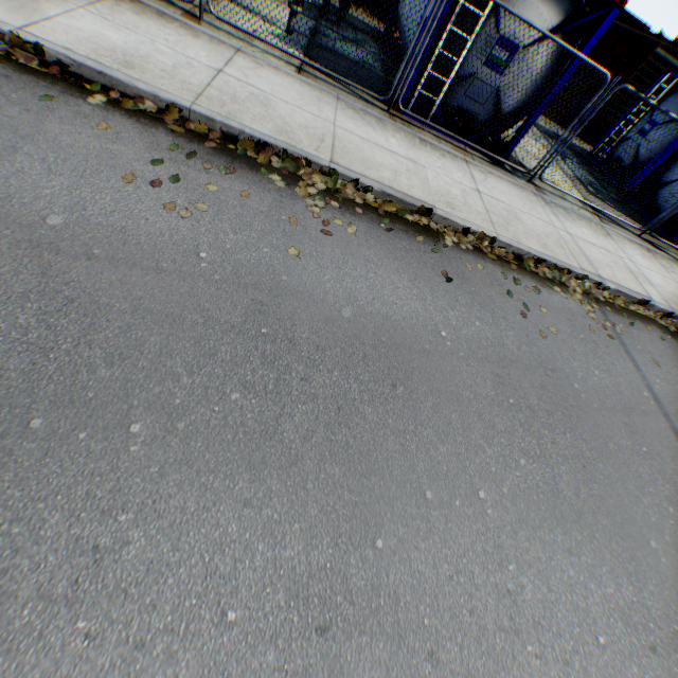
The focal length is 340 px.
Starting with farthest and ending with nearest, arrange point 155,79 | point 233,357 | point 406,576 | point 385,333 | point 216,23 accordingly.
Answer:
point 216,23 > point 155,79 > point 385,333 > point 233,357 > point 406,576

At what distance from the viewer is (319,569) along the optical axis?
208cm

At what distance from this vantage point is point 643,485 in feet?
12.0

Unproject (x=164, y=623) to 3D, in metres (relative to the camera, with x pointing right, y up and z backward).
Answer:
(-0.87, -1.42, -1.69)

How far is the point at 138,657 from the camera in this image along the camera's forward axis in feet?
5.23

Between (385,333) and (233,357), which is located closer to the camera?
(233,357)

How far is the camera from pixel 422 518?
2.51 metres

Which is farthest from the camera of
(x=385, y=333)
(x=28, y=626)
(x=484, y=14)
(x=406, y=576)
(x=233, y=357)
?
(x=484, y=14)

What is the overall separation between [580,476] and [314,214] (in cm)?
407

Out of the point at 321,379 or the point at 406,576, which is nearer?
the point at 406,576

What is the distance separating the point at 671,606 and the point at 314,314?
13.1 ft

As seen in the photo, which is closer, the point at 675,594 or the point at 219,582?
the point at 219,582

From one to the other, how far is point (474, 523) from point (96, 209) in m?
4.15

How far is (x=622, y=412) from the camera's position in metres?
4.31

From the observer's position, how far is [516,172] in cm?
822

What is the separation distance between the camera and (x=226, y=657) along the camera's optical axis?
1705 mm

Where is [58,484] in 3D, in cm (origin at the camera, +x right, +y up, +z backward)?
(-152, -79, -184)

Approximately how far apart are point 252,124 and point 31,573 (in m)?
5.01

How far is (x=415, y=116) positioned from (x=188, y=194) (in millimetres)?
5669

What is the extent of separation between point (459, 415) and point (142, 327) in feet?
9.29

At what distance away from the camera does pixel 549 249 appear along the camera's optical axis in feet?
19.9

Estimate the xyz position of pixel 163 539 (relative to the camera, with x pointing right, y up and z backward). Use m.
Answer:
(-0.97, -1.11, -1.88)

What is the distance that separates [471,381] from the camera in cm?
358
